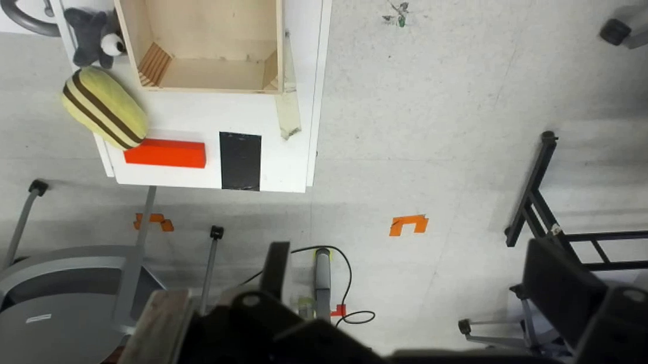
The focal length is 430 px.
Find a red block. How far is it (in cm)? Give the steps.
Position in the image: (166, 153)
Edge pixels: (127, 150), (205, 156)
Size in the image = √((205 - 127)² + (156 - 150)²) = 78 px
Physical size ≈ 8.7 cm
Depth = focal length × physical size / size in the image = 430 × 8.7 / 78 = 48.0 cm
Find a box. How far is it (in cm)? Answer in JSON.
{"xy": [210, 34], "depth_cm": 41.5}
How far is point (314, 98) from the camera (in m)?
0.465
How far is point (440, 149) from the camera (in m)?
1.472
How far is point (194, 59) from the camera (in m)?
0.427
